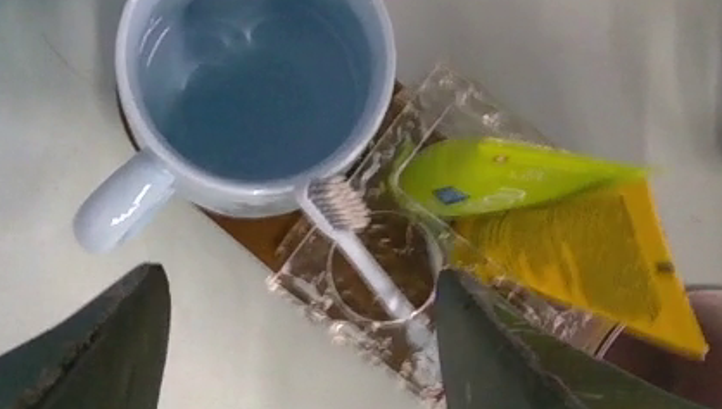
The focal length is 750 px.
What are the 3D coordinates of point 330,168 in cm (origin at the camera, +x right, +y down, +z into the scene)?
(-1.0, -1.2, 24.2)

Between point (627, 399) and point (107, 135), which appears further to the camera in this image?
point (107, 135)

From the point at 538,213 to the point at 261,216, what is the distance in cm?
11.2

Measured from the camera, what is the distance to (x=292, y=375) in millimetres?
350

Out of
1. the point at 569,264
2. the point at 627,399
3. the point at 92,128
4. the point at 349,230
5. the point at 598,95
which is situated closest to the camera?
the point at 627,399

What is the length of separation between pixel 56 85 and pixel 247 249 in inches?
4.69

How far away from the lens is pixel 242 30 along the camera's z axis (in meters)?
0.313

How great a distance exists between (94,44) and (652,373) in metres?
0.299

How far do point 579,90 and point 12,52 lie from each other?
0.904 ft

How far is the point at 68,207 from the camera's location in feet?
1.099

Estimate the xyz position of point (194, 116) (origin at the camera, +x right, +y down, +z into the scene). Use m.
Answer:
(-0.071, -0.037, 0.310)

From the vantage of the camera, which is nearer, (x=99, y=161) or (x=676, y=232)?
(x=99, y=161)

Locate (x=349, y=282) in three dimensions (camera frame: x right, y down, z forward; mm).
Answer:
(-4, 26, 253)

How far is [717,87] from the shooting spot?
39.5cm

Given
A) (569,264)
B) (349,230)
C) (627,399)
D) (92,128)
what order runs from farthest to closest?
(92,128), (349,230), (569,264), (627,399)

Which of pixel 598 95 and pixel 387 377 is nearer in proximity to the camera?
pixel 387 377

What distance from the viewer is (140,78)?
0.254 m

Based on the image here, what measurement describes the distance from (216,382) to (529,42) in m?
0.226

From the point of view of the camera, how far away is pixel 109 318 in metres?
0.110

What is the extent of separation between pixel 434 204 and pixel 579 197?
0.062 meters

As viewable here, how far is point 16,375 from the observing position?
9.0 cm

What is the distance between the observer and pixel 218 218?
0.329m

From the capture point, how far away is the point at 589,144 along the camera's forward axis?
38.0cm
